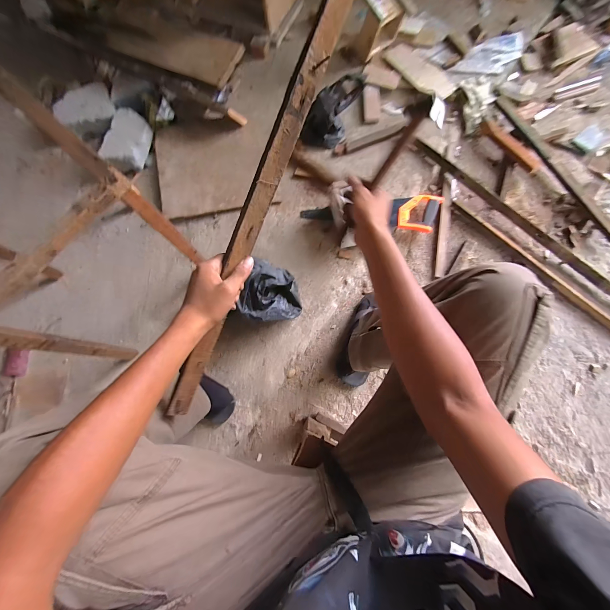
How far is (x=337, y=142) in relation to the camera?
92.2 cm

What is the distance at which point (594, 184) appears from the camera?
860mm

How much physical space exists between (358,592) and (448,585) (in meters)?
0.08

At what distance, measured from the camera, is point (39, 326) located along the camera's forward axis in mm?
799

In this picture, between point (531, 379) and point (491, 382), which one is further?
point (531, 379)

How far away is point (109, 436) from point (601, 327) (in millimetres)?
1159

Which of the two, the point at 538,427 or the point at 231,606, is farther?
the point at 538,427

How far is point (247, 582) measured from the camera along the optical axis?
33.8cm

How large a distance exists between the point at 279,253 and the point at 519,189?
31.68 inches

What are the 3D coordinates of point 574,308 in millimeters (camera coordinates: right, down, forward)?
(775, 10, 791)

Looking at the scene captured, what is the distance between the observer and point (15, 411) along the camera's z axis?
2.503 feet

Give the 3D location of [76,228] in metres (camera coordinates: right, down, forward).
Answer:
(-0.356, -0.119, 0.428)

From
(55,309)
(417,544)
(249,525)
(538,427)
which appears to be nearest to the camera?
(417,544)

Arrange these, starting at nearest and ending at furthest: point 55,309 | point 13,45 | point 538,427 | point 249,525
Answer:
1. point 249,525
2. point 538,427
3. point 55,309
4. point 13,45

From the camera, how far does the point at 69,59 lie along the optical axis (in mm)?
1025

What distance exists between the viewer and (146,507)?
308 millimetres

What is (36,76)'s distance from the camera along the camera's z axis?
100.5 cm

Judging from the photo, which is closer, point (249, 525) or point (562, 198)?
point (249, 525)

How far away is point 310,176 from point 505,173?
0.64m

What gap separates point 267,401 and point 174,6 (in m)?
1.56

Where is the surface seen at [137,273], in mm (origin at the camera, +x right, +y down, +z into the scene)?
(-511, -95, 837)

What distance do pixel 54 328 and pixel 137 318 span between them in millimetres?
245

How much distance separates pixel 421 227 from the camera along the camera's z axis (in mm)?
833
